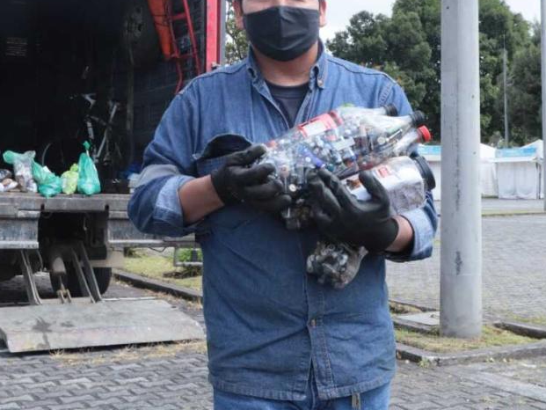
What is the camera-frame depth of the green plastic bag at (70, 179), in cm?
760.7
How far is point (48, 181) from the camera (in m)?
7.562
